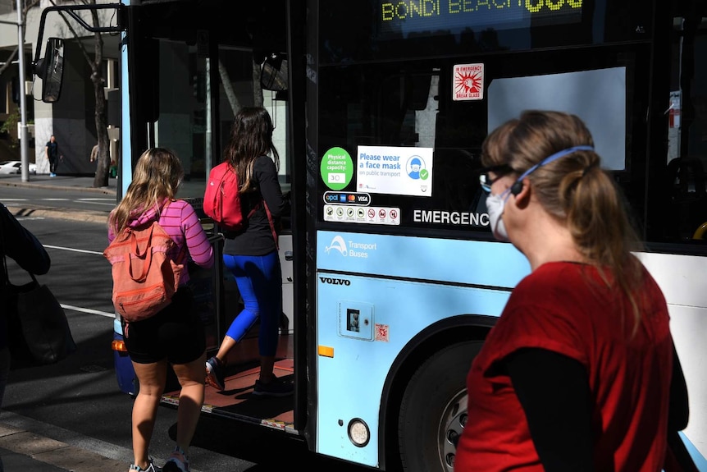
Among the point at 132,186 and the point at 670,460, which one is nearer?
the point at 670,460

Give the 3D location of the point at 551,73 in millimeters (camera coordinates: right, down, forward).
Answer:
(831, -681, 3438)

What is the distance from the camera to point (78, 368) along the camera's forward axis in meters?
7.03

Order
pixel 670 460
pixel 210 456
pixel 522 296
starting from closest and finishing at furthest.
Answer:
pixel 522 296 < pixel 670 460 < pixel 210 456

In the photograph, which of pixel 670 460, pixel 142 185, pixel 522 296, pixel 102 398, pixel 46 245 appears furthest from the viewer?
pixel 46 245

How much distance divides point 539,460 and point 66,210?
20.3 meters

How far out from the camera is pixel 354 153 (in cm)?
399

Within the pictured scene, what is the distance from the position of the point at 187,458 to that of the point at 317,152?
1.73 metres

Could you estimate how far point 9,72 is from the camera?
188 ft

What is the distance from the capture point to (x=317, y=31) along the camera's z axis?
4109 millimetres

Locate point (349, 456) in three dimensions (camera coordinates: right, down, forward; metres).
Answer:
(-0.02, 1.10, 4.08)

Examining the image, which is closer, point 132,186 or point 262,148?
point 132,186

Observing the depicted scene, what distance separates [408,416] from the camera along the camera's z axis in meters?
3.86

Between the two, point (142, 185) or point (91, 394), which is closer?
point (142, 185)

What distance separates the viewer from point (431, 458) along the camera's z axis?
3.81 meters

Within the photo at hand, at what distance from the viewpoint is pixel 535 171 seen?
1.56 metres

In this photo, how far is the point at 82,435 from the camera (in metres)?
5.41

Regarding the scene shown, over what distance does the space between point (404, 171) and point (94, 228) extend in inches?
584

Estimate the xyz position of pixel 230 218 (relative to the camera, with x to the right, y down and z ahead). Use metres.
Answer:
(-0.78, -0.11, 5.23)

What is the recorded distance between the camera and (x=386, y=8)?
387 centimetres

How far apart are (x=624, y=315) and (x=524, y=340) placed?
21 cm

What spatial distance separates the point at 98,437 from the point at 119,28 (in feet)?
8.62

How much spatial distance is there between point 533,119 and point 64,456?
416 cm
